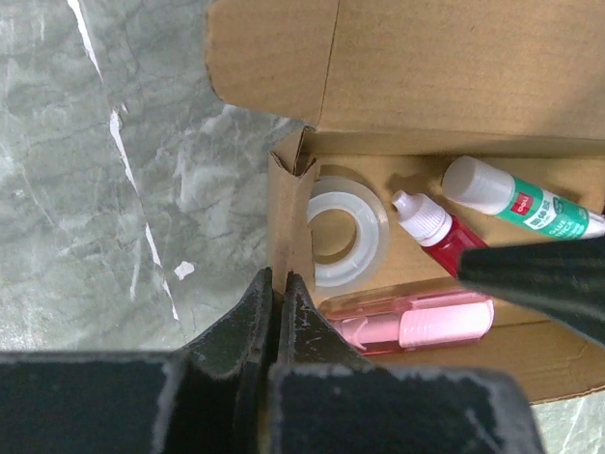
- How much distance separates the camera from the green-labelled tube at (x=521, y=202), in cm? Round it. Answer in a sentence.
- The green-labelled tube at (x=521, y=202) lies at roughly 16 cm from the camera.
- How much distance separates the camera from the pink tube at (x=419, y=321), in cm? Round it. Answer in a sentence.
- The pink tube at (x=419, y=321) lies at roughly 18 cm from the camera.
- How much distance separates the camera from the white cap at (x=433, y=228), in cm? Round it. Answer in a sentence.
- The white cap at (x=433, y=228) lies at roughly 16 cm from the camera.
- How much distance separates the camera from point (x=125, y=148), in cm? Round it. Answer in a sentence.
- Point (x=125, y=148) lies at roughly 15 cm from the camera.
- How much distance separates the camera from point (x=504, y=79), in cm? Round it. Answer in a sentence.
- Point (x=504, y=79) lies at roughly 12 cm from the camera.
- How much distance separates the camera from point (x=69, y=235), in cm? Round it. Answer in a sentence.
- Point (x=69, y=235) lies at roughly 15 cm from the camera.
